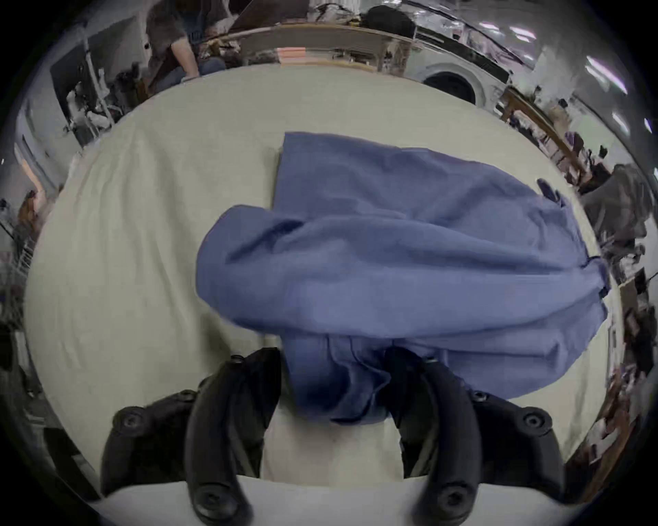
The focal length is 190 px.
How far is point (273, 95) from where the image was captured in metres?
0.209

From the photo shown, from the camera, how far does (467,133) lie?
8.85 inches

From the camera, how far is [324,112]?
19.1cm

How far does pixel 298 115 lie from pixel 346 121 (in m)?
0.057

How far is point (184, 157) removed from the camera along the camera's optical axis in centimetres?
16.0

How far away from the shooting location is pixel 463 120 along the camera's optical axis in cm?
25.0

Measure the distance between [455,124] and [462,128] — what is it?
0.050 feet

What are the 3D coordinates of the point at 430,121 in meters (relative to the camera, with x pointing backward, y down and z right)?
(-0.221, -0.218, 0.156)

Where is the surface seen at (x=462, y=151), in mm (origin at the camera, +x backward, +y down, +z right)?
(-190, -148, 175)

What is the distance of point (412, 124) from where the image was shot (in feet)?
0.644

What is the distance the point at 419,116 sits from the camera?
219 mm

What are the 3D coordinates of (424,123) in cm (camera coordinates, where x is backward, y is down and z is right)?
(-20.4, -19.4, 13.2)

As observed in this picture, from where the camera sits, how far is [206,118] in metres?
0.186

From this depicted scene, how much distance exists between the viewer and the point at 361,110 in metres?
0.199
